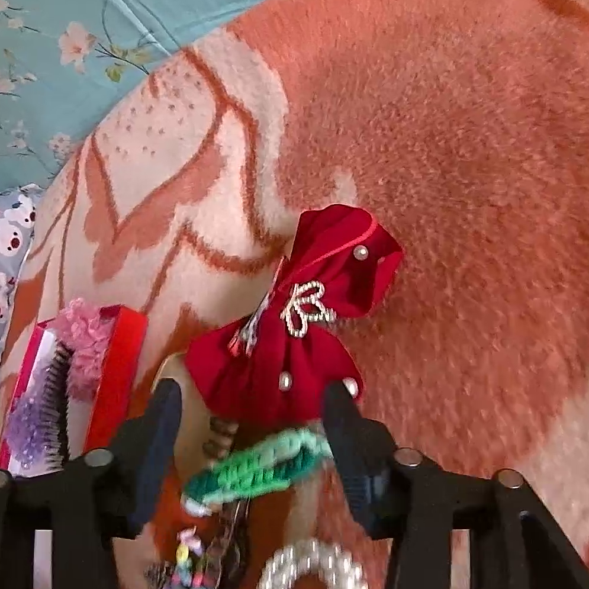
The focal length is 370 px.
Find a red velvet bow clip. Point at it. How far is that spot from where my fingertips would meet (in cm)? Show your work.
Where the fingertips would meet: at (249, 394), depth ≈ 12.9 cm
Red velvet bow clip: at (267, 367), depth ≈ 16.3 cm
Forward = object depth - fingertip depth = 16.3 - 12.9 = 3.4 cm
Right of the fingertips ≈ 0.8 cm
Down from the fingertips ≈ -0.3 cm
Distance = sqrt(forward^2 + right^2 + down^2) = sqrt(3.4^2 + 0.8^2 + (-0.3)^2) = 3.5 cm
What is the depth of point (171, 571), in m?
0.178
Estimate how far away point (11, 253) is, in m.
0.561
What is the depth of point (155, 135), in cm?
37.7
